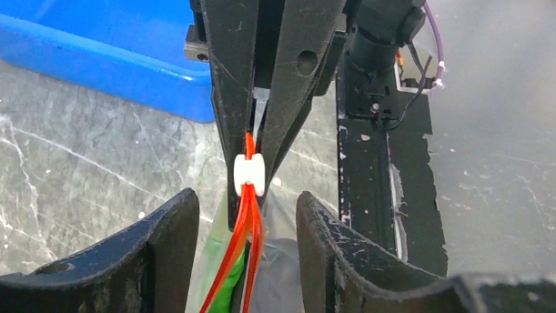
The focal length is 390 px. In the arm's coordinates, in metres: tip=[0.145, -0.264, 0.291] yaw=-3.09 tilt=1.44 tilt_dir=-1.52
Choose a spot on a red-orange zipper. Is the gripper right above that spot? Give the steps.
Red-orange zipper: pixel (245, 227)
Spot straight below the gripper: (246, 203)
Error right in the picture: about 0.000 m
Error up in the picture: about -0.006 m
Picture right, in the arm's axes = (cos(yaw), sin(yaw)) = (cos(-3.09), sin(-3.09)) = (-0.999, -0.052)
Picture up, in the arm's axes = (-sin(yaw), cos(yaw)) = (0.052, -0.999)
Move = error right * picture right + error up * picture up = 0.000 * (-0.999, -0.052) + (-0.006) * (0.052, -0.999) = (0.000, 0.006) m
New position = tip + move = (0.145, -0.264) + (0.000, 0.006) = (0.145, -0.258) m
Distance to move = sqrt(0.000^2 + 0.006^2) = 0.006 m
Lined up (within 0.02 m)? 0.006 < 0.02, so yes
